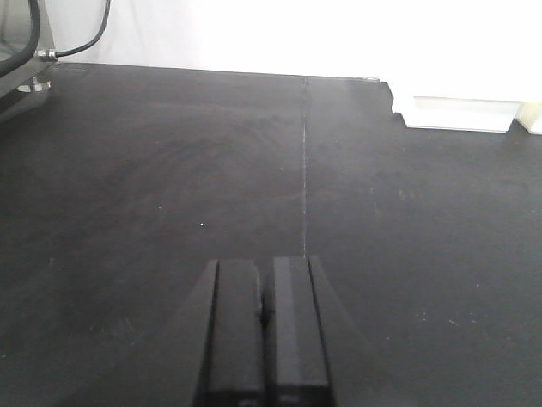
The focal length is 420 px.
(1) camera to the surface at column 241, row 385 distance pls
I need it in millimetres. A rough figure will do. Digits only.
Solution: 74
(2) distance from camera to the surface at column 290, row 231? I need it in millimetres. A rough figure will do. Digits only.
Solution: 380
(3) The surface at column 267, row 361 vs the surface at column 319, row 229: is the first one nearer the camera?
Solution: Yes
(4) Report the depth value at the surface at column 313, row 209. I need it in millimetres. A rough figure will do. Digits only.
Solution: 408
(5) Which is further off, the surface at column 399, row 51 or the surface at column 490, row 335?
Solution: surface at column 399, row 51
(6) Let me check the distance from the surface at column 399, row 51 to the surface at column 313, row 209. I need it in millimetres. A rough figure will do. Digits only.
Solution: 439
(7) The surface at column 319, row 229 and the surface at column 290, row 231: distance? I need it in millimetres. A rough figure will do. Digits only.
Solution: 27
